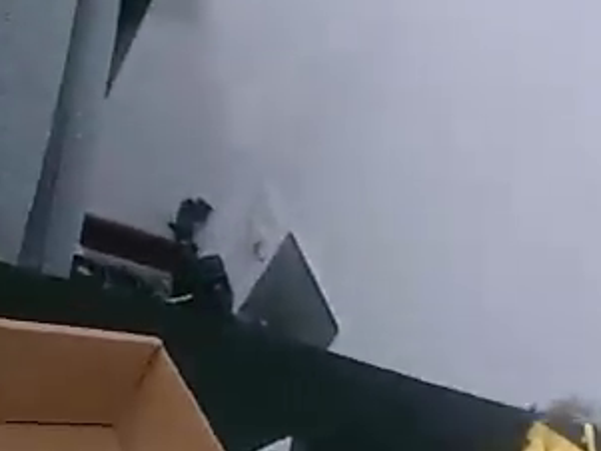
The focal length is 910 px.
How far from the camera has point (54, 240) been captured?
692mm

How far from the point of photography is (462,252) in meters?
1.092

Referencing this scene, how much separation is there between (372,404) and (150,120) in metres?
1.254

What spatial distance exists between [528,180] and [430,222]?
16.2 centimetres

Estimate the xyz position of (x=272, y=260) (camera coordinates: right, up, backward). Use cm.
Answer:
(-4.4, -5.6, -145.2)

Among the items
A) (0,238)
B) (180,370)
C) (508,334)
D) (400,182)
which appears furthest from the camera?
(400,182)

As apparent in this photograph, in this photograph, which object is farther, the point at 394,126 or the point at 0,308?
the point at 394,126

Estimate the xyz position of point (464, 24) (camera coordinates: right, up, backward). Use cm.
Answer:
(21.4, 26.1, -119.1)

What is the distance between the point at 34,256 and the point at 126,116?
1.087m

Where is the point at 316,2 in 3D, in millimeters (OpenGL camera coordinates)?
(27, 349, -1470)

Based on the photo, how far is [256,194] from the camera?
5.038ft

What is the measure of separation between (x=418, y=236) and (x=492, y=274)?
0.155m

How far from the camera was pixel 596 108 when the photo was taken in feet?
3.210

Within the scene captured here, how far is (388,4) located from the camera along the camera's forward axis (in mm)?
1328

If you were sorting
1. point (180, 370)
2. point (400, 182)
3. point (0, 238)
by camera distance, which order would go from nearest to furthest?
1. point (180, 370)
2. point (0, 238)
3. point (400, 182)

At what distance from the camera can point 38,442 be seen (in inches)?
16.22

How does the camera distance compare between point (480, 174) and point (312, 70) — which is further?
point (312, 70)

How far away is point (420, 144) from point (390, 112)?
9.3 centimetres

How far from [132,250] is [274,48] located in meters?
0.469

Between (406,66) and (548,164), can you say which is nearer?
(548,164)

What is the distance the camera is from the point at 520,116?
3.520 ft

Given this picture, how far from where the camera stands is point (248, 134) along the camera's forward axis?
1.581 metres

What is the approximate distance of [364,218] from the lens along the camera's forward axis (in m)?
1.279
